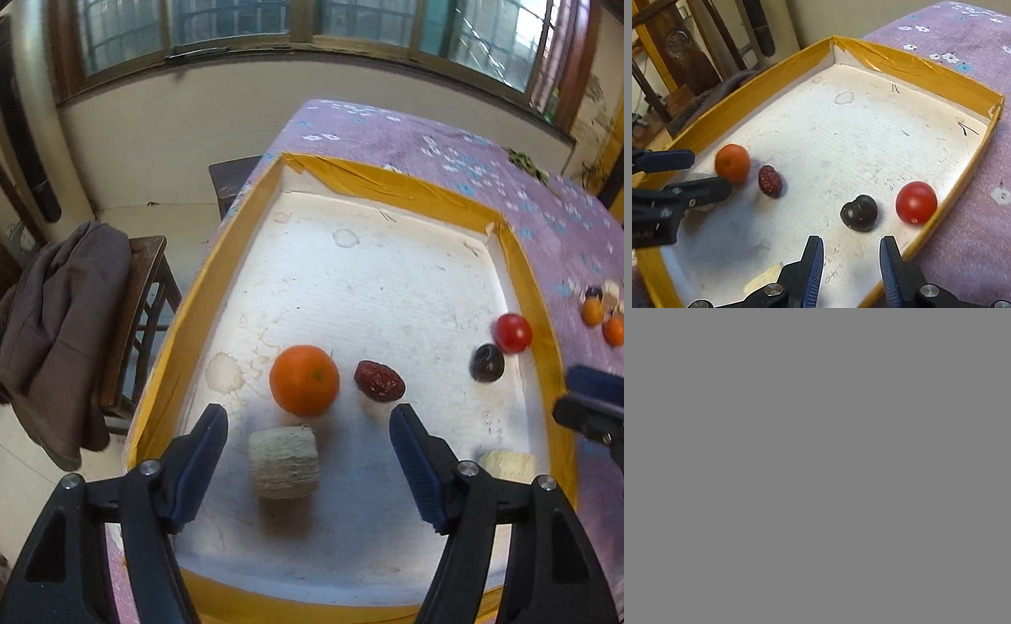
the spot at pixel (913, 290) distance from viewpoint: 0.072 metres
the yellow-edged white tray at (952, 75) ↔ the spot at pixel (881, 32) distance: 0.232 metres
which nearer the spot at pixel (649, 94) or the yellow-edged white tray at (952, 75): The yellow-edged white tray at (952, 75)
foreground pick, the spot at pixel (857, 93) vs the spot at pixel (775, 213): The spot at pixel (775, 213)
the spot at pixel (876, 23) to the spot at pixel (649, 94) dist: 1.321 metres
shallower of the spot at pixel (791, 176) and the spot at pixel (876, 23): The spot at pixel (791, 176)
